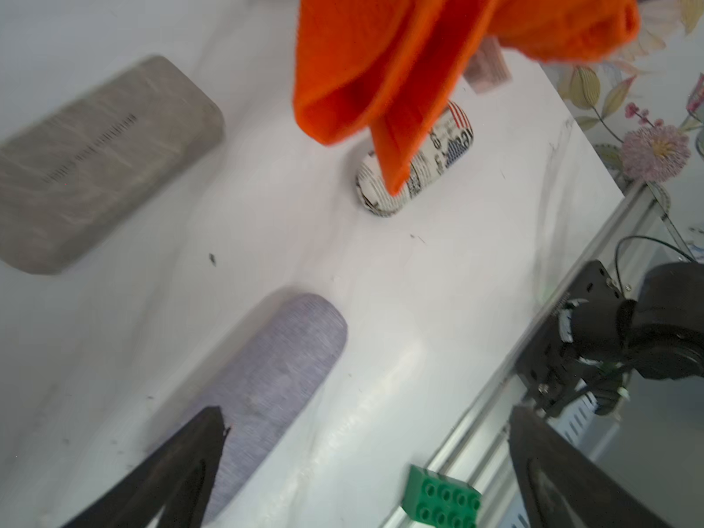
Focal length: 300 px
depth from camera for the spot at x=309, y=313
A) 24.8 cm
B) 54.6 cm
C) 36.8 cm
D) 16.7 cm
A) 24.8 cm
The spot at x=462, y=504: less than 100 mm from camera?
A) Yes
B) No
B) No
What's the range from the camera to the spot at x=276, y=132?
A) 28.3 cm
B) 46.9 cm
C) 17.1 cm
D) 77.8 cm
A) 28.3 cm
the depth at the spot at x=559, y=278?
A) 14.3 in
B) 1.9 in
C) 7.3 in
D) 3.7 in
A) 14.3 in
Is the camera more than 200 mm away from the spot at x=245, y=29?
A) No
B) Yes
B) Yes
